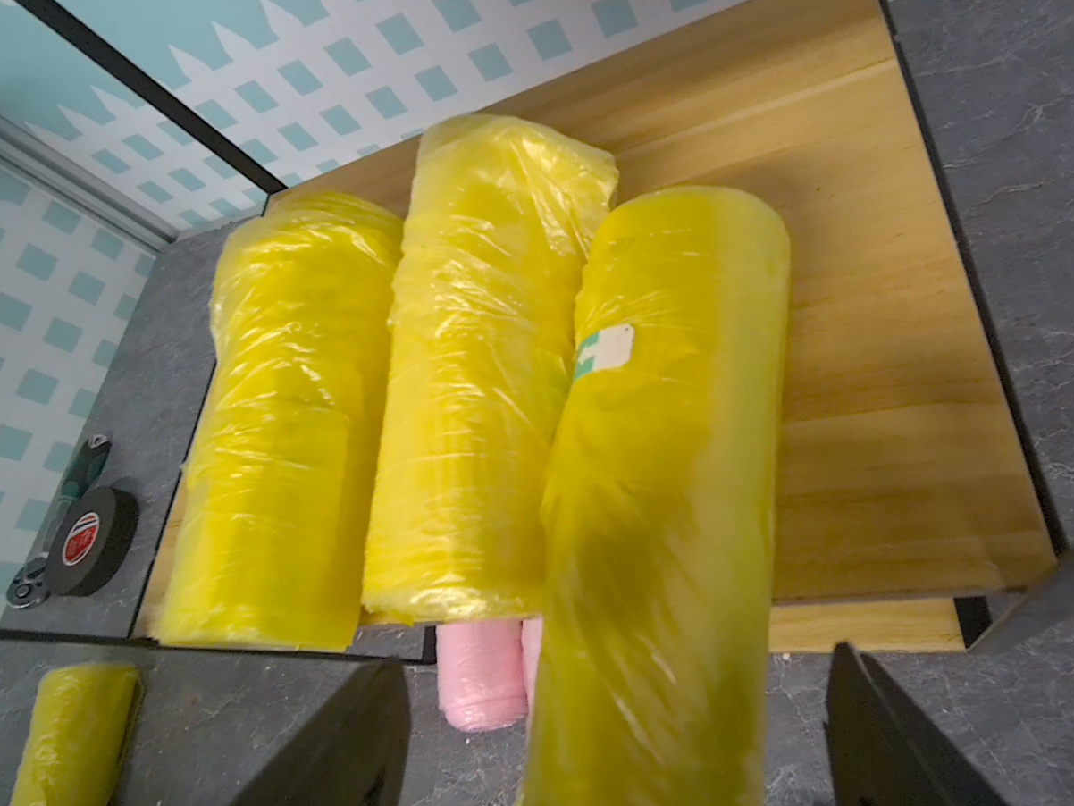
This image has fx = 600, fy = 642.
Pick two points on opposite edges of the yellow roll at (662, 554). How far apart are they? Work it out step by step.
Actual span ≈ 4.4 cm
Opposite edges: (547, 549), (772, 560)
Span in pixels = √((772 - 547)² + (560 - 549)²) = 225 px
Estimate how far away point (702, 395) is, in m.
0.120
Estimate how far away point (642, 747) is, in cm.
9.7
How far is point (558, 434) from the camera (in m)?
0.136
